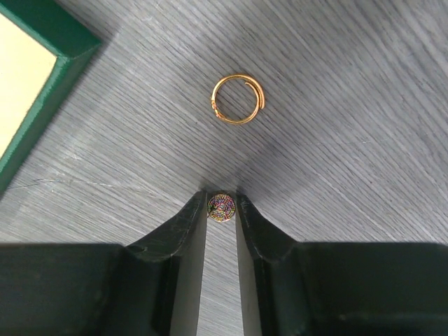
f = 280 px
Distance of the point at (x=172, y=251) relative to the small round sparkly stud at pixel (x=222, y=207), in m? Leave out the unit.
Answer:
0.078
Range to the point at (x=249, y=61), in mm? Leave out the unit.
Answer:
105
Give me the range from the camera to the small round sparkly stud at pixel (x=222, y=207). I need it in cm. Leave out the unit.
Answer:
14.9
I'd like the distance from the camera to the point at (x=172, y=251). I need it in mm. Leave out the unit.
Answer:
72
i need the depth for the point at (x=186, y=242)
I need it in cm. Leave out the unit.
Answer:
8.0
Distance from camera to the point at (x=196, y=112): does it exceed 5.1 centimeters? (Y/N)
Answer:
Y
